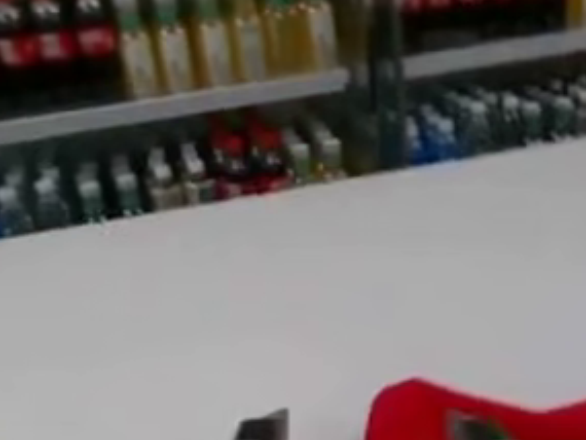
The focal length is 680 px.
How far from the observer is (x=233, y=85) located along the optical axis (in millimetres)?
1374

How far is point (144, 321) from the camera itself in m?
0.44

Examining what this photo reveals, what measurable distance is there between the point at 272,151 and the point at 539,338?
3.657 feet

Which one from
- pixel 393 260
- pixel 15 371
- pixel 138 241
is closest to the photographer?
pixel 15 371

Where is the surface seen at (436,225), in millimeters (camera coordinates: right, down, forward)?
(111, 4, 516)

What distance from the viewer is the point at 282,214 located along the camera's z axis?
568mm

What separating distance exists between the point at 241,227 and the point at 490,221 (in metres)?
0.20

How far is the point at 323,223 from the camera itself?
0.54 meters

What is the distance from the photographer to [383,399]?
307 mm

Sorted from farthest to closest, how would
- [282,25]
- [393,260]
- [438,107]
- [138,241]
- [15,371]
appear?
[438,107], [282,25], [138,241], [393,260], [15,371]

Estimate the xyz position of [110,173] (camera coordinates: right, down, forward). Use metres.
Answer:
(-0.392, -0.097, 1.491)

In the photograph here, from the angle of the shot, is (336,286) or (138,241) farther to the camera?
(138,241)

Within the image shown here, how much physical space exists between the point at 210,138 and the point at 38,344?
3.633ft

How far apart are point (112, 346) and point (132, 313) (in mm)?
37

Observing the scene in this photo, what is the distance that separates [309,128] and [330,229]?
3.542 feet

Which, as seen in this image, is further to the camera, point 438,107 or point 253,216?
point 438,107

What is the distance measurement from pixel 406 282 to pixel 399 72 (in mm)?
945

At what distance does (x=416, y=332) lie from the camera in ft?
1.28

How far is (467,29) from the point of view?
4.884ft

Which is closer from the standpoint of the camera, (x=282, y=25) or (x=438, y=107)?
(x=282, y=25)

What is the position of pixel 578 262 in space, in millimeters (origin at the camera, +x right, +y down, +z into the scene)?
(191, 28, 444)

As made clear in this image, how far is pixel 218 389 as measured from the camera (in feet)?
1.19

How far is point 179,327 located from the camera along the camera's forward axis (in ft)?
1.39
